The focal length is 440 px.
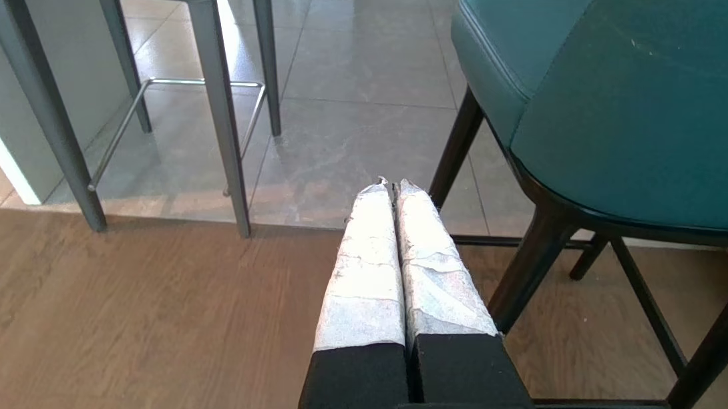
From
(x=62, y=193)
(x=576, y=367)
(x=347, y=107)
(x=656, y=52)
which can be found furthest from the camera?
(x=347, y=107)

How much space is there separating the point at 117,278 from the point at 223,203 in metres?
0.305

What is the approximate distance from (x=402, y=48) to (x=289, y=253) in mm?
1185

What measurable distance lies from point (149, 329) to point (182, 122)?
0.725 meters

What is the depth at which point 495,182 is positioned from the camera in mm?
1239

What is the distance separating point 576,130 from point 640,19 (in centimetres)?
8.6

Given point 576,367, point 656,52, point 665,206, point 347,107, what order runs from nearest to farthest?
point 656,52 → point 665,206 → point 576,367 → point 347,107

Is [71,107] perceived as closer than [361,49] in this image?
Yes

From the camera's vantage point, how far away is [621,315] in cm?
93.9

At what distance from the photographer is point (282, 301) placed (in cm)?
90.9

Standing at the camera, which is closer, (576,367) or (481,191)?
(576,367)

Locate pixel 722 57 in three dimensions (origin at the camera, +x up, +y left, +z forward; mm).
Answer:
(79, -193, 240)

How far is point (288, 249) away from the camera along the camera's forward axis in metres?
1.013

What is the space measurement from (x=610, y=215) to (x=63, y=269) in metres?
1.036

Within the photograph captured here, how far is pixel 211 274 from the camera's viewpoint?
0.942m

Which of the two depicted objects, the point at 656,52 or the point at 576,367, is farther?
the point at 576,367

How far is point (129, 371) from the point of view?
0.774 m

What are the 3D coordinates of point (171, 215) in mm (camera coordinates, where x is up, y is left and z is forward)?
(-27, 477, 1060)

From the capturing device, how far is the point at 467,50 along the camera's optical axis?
50.9 centimetres

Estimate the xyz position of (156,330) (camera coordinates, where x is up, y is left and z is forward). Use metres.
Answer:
(-0.250, 0.411, 0.837)

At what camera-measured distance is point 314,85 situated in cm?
157.0

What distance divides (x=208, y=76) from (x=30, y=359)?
62.0cm

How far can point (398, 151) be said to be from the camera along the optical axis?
4.316 feet
